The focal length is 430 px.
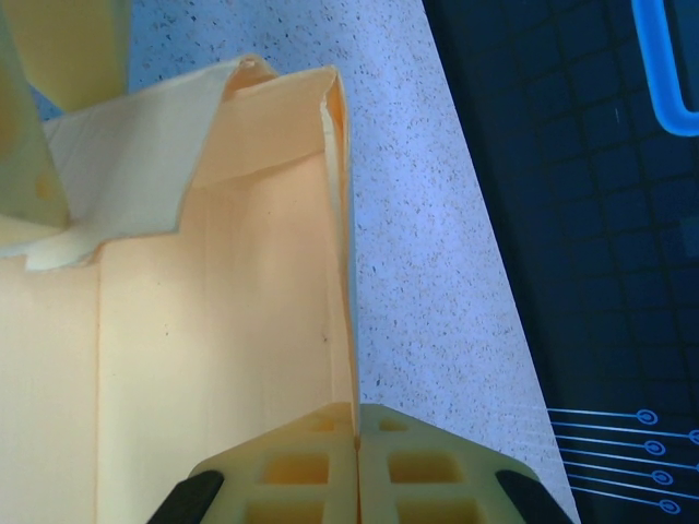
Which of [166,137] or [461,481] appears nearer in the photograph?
[461,481]

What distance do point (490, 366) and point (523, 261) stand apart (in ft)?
0.398

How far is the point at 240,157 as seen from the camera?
0.398 ft

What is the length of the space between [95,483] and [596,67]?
41.2cm

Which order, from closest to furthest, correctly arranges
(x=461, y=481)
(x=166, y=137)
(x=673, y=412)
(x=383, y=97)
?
(x=461, y=481) → (x=166, y=137) → (x=383, y=97) → (x=673, y=412)

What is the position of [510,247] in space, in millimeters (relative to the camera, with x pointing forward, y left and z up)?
(434, -162, 19)

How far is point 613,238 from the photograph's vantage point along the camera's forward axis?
37.6cm

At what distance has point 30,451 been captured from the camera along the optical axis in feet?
0.450

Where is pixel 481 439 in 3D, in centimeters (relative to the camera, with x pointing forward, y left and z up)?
(35.0, -10.7, -14.3)

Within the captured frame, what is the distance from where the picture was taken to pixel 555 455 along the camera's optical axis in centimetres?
45.9

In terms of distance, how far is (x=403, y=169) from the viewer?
31.8 centimetres

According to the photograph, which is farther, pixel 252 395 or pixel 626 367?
pixel 626 367

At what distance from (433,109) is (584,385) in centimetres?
32.4

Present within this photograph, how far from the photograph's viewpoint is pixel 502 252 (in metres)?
0.433

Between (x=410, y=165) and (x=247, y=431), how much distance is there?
0.245 m

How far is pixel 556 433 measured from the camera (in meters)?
0.487

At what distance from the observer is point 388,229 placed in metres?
0.295

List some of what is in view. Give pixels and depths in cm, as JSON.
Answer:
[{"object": "paper box", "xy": [220, 329], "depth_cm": 14.0}]
